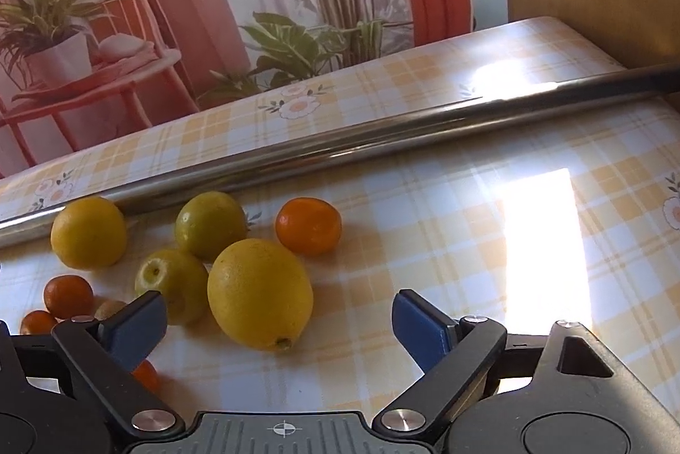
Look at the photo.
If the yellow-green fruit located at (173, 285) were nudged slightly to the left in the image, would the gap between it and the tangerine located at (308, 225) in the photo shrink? no
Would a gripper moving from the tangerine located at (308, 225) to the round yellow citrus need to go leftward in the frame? yes
